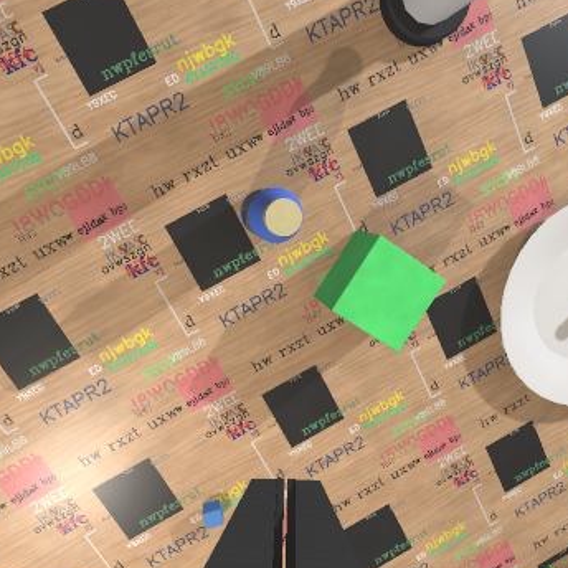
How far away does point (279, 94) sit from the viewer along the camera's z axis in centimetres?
50.5

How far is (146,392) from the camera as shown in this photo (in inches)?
20.92

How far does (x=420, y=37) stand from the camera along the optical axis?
50.1cm

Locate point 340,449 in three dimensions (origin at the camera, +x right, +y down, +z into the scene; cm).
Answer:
(6.8, 19.8, 58.4)

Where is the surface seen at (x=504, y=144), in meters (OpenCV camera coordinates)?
(0.243, -0.152, 0.555)

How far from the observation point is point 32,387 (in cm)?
51.0

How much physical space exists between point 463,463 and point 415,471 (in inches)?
2.53

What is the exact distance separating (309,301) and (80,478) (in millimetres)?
315

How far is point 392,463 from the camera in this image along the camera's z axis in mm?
599

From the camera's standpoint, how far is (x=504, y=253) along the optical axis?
0.578m

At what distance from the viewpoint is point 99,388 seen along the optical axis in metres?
0.522

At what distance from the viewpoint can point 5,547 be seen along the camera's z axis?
0.533 m
